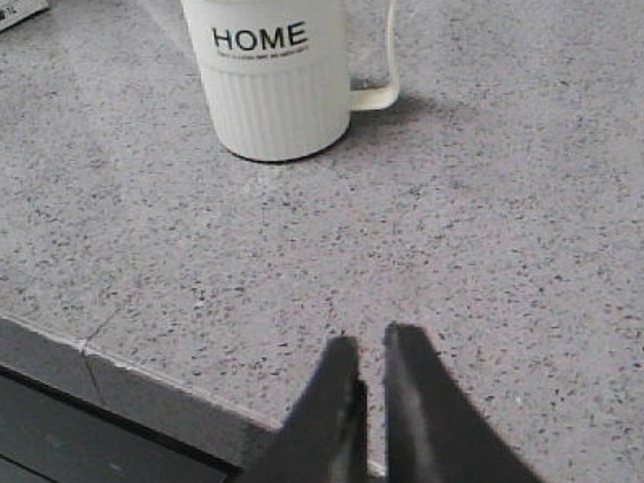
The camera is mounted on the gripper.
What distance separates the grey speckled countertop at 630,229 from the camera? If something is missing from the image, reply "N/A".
Around 0.339 m.
